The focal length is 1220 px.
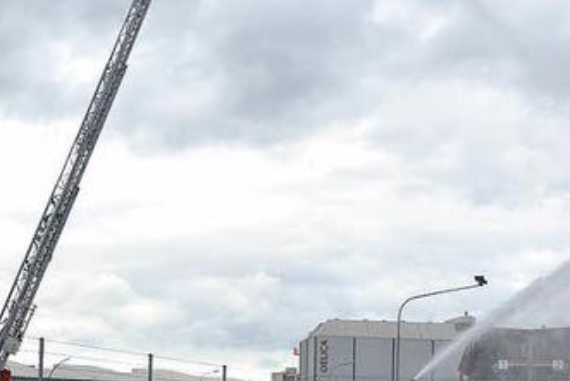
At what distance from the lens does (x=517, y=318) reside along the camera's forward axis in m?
43.2

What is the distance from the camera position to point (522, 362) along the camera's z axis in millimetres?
58438

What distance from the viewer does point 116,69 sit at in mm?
47564

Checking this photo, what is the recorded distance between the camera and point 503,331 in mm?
56745

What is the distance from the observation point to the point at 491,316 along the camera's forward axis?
4302 cm

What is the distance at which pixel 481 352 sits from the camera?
184 ft

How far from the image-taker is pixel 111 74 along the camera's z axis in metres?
47.4

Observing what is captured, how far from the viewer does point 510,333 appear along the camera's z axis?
58.3 meters
